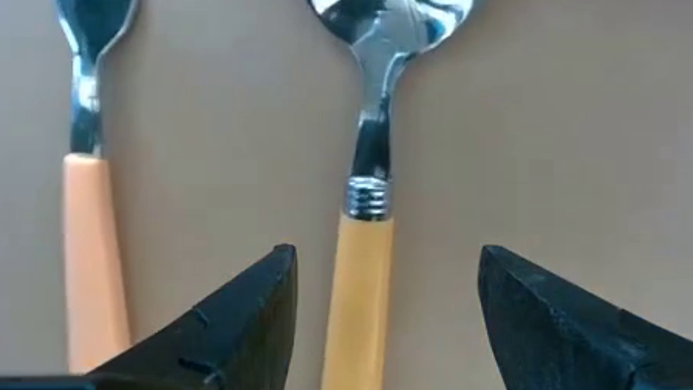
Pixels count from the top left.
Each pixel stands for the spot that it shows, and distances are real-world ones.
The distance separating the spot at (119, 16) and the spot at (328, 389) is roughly 0.12 metres.
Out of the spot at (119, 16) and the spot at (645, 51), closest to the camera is the spot at (645, 51).
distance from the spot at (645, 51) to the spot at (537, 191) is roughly 0.04 metres
